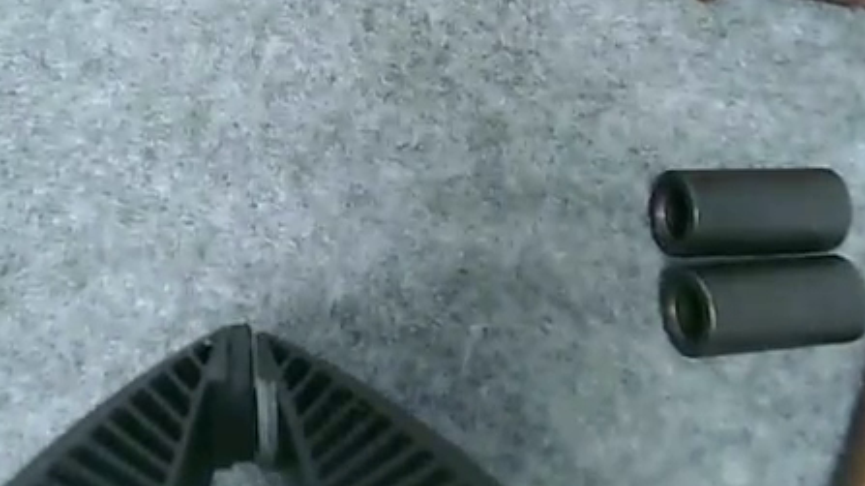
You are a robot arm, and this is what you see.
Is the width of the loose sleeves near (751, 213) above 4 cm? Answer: no
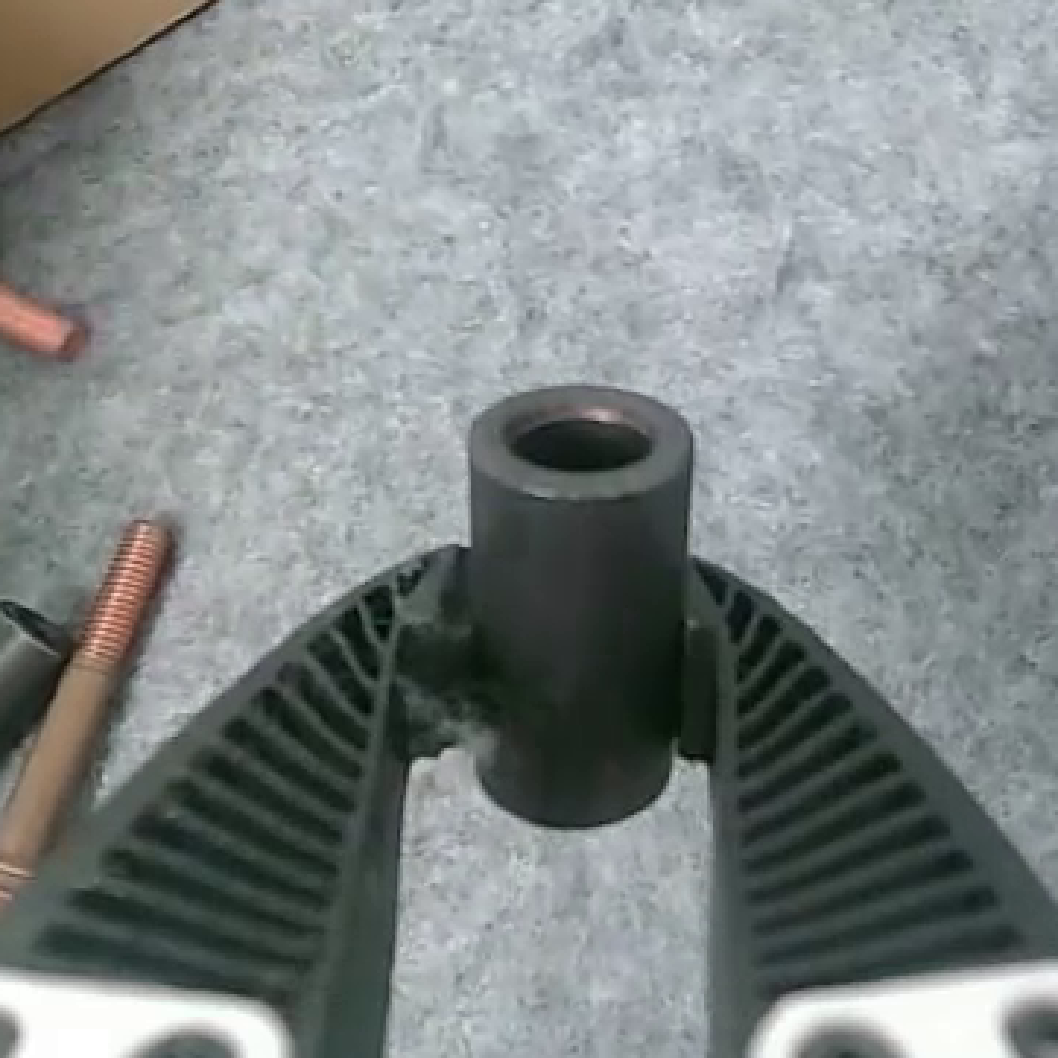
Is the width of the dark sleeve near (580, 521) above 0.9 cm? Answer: yes
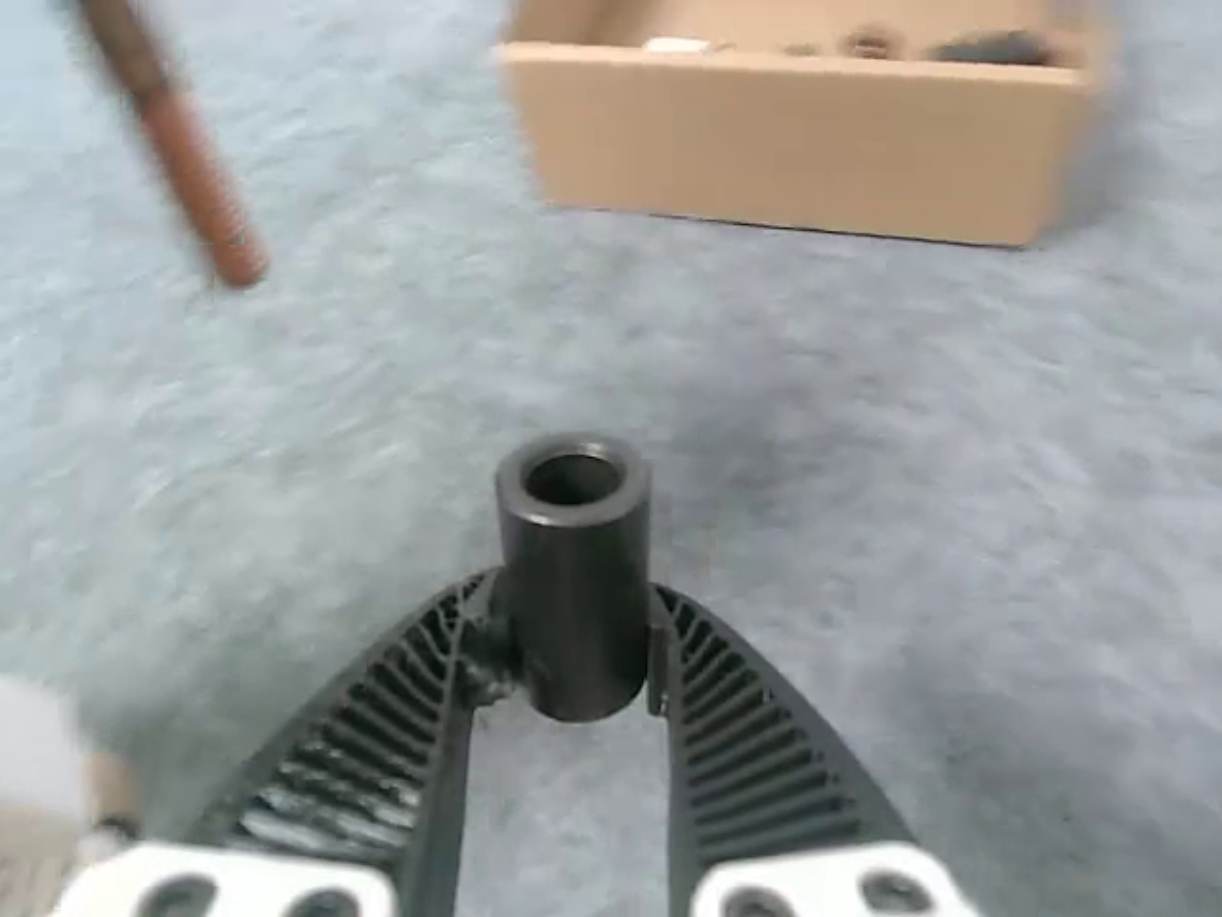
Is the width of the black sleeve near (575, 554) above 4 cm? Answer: no
